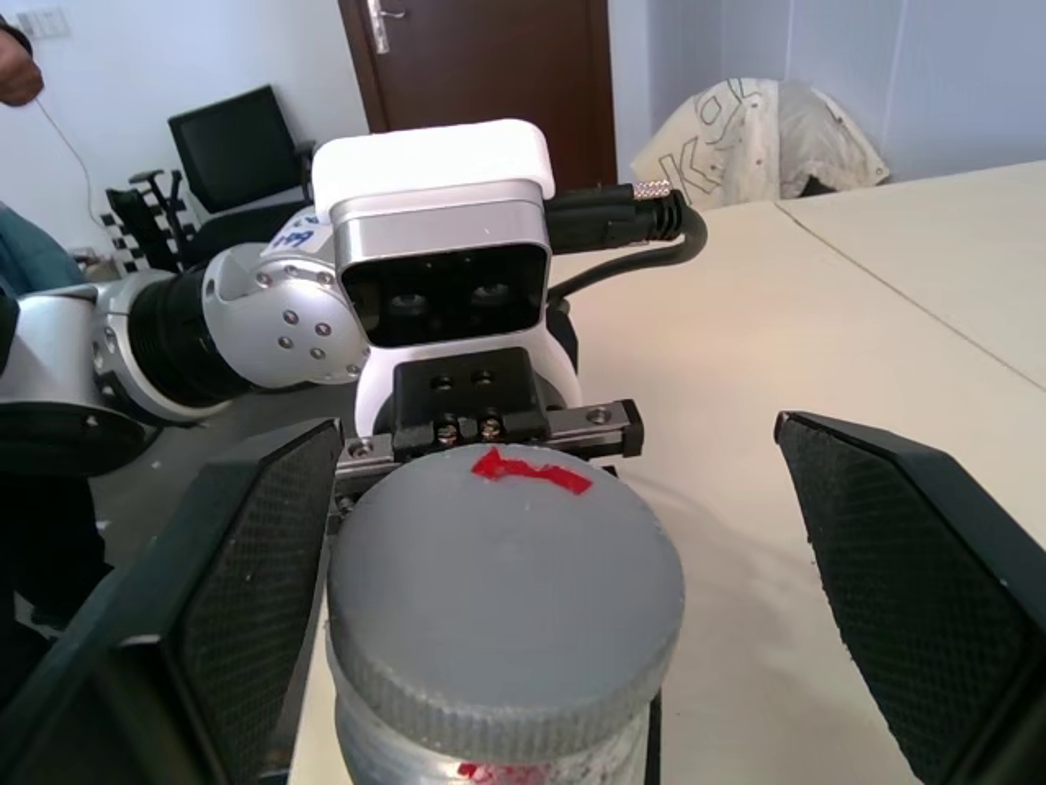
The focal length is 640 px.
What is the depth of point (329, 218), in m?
0.13
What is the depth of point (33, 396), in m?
0.25
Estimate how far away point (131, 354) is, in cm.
24.8
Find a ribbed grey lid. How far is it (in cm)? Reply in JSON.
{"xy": [507, 612], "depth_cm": 7.7}
